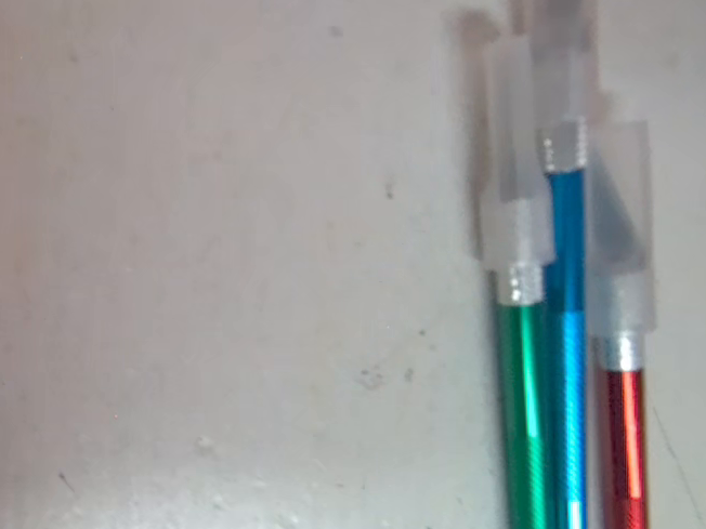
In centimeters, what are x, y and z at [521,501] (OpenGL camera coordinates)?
(3.5, -4.9, -17.7)

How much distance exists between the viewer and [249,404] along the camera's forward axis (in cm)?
14.6

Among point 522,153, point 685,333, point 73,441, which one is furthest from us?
point 685,333

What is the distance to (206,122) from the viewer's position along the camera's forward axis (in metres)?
0.138

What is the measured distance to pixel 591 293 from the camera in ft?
0.587

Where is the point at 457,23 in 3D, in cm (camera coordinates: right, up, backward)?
(1.7, 4.2, -16.3)

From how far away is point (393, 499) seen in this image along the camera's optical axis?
0.540 ft

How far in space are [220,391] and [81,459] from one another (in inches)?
1.19

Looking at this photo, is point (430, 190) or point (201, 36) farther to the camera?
point (430, 190)

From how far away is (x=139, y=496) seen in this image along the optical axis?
134 millimetres

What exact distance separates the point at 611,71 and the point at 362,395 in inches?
3.17

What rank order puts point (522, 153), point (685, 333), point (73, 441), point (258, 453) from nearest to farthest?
point (73, 441), point (258, 453), point (522, 153), point (685, 333)

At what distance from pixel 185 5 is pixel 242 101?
0.061 feet

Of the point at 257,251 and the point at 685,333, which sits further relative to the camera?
the point at 685,333

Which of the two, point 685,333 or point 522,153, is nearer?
point 522,153

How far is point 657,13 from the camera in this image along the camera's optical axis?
0.619ft

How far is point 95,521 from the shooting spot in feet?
0.425

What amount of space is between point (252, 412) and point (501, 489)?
0.210ft

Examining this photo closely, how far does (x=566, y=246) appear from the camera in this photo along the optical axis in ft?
0.570

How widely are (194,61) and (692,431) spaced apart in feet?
0.474

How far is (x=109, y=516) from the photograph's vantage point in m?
0.131

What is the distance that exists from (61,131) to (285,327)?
56 mm

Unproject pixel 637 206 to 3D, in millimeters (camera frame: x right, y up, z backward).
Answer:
(52, 9, -178)
